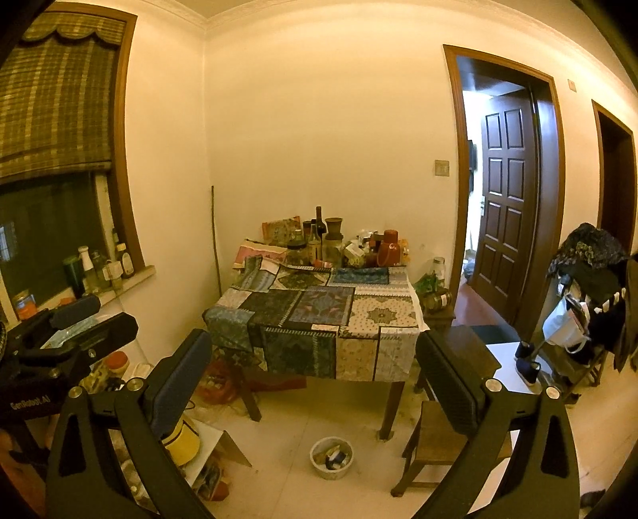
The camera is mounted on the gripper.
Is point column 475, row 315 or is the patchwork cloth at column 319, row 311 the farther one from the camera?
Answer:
Point column 475, row 315.
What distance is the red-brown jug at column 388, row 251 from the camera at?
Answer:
97.5 cm.
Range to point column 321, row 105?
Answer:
109.6 cm.
